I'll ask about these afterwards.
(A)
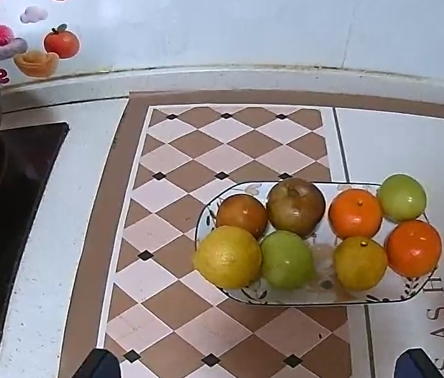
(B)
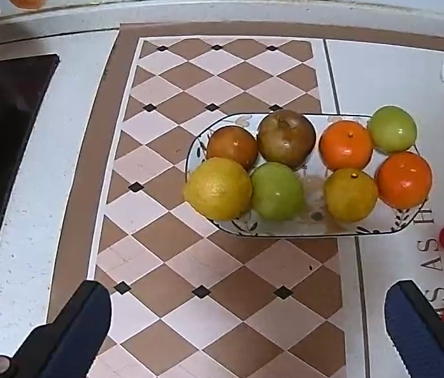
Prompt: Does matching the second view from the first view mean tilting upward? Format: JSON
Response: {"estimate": "no"}

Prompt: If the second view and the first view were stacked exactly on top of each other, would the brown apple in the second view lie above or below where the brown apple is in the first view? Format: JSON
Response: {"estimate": "above"}

